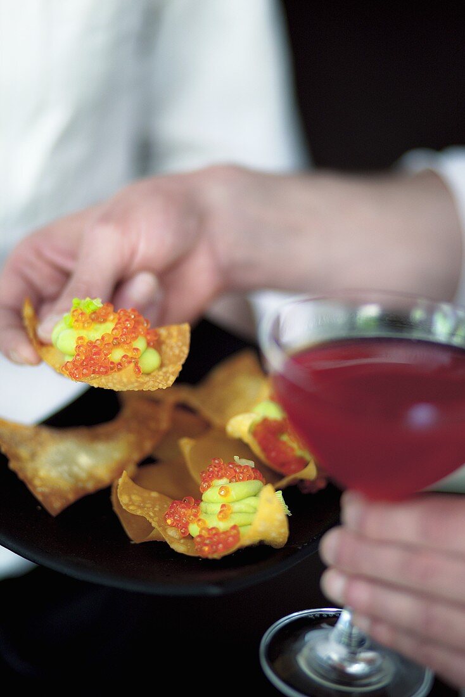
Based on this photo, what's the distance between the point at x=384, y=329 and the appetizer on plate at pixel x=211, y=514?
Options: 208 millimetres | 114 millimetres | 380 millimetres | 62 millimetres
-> 114 millimetres
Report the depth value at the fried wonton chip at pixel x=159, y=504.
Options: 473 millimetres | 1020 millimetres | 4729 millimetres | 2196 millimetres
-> 473 millimetres
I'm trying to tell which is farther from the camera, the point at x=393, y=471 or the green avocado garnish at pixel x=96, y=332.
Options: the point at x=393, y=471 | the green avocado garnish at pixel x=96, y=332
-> the green avocado garnish at pixel x=96, y=332
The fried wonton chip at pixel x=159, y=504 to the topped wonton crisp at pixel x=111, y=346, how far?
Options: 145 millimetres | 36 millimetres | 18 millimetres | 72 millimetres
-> 72 millimetres
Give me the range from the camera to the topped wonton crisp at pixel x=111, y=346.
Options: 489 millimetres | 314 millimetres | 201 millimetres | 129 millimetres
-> 489 millimetres
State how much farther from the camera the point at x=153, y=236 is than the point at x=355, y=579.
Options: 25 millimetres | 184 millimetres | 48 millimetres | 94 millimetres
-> 184 millimetres
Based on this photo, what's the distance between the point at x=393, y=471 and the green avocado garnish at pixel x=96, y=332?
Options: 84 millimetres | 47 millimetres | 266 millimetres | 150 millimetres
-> 150 millimetres
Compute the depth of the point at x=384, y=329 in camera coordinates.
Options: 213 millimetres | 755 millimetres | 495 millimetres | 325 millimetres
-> 495 millimetres
